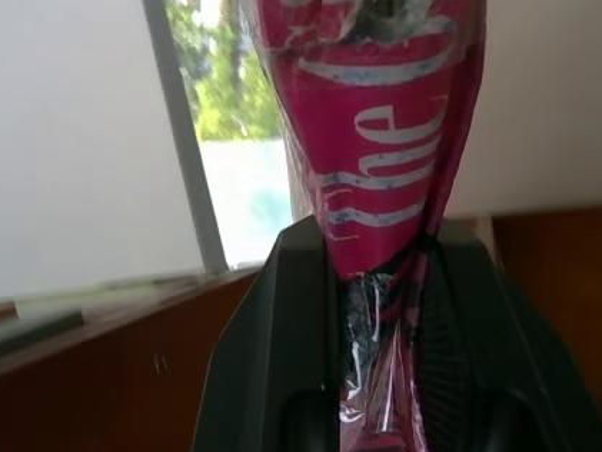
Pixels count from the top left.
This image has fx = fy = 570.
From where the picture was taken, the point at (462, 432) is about 6.6 cm away.
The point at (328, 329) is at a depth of 6.6 cm.
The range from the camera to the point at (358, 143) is 6.3 cm.
